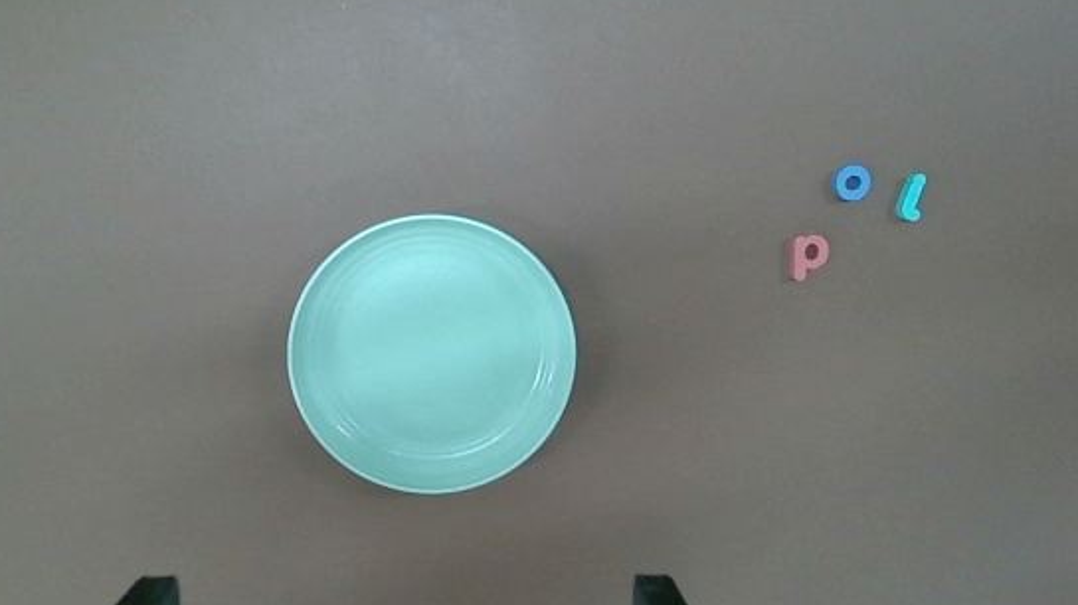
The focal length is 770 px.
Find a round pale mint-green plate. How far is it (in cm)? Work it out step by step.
Location: (432, 335)
Opposite edges: (287, 354), (574, 354)
Size in the image = 574 − 287 = 287 px
Physical size ≈ 19.7 cm
Depth = focal length × physical size ÷ size in the image = 770 × 19.7 ÷ 287 = 52.9 cm
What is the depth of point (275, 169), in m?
0.53
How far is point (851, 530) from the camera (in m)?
0.59
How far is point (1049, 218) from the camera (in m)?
0.55
